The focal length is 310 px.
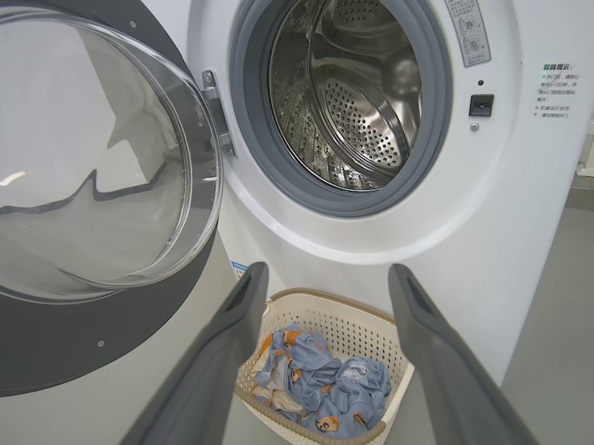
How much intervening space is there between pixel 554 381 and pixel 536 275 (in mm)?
291

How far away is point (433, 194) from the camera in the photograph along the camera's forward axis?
37.0cm

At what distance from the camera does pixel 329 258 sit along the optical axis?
516mm

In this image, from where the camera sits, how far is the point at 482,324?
40.5cm

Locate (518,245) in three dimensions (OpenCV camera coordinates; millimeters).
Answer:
(244, 25, 323)

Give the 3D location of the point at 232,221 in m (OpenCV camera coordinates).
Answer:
(-0.126, -0.003, 0.626)

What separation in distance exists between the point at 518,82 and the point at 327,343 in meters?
0.511

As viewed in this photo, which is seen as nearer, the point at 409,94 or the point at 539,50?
the point at 539,50

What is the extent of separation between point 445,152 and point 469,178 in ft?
0.127

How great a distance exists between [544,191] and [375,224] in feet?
0.688

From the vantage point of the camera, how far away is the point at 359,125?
0.701 metres

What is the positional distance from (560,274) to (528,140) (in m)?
0.585

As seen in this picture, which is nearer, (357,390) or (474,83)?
(474,83)

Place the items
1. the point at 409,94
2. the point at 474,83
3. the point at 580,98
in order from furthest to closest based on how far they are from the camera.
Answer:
the point at 409,94 > the point at 474,83 > the point at 580,98

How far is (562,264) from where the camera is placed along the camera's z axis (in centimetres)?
68.2

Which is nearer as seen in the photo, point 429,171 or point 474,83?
point 474,83

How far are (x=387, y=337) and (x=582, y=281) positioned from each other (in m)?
0.509

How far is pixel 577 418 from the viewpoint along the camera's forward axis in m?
0.417

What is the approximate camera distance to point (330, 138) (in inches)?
28.23

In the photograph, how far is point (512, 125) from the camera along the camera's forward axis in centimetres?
27.9

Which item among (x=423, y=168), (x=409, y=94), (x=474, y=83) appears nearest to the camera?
(x=474, y=83)

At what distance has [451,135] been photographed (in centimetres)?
32.3

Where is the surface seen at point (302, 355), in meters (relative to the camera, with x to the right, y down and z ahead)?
(0.010, 0.214, 0.504)
